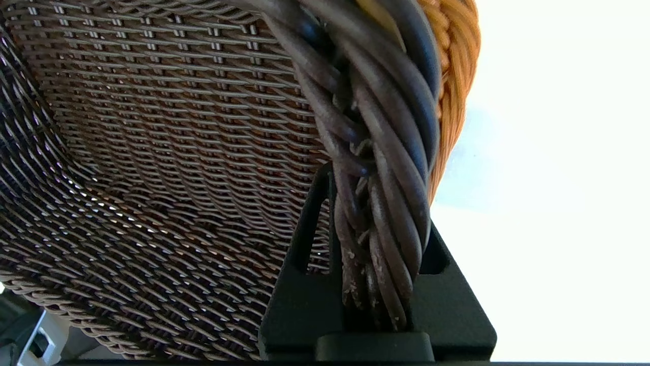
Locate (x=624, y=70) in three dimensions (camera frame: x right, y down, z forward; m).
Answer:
(0.181, -0.069, 0.198)

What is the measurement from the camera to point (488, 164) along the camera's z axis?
25.8 centimetres

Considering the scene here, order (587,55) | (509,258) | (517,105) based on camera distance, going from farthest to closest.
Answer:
(509,258) > (517,105) > (587,55)

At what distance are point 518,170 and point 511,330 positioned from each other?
0.175m

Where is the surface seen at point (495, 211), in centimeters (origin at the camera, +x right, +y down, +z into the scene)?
(14.2, 2.3, 27.4)

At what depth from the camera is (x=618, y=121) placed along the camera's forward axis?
21.1 centimetres

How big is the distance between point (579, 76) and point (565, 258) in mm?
147

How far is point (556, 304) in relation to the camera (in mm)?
290

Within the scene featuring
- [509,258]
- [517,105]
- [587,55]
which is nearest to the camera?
[587,55]

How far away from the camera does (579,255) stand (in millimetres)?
262

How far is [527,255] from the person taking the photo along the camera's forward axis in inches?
11.00

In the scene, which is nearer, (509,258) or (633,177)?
(633,177)

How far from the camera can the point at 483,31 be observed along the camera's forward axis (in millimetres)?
217

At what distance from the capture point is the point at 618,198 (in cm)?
23.2

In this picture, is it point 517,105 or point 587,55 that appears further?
point 517,105

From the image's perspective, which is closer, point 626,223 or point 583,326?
point 626,223

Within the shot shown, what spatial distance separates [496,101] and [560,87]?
0.125ft

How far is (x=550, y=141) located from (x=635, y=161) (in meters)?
0.051

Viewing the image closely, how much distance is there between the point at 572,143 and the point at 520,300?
157mm

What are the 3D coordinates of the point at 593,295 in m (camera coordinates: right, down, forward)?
(0.224, 0.092, 0.273)

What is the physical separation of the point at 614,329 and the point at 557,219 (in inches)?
4.64

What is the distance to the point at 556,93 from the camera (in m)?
0.217

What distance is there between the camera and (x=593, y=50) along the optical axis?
0.199 metres
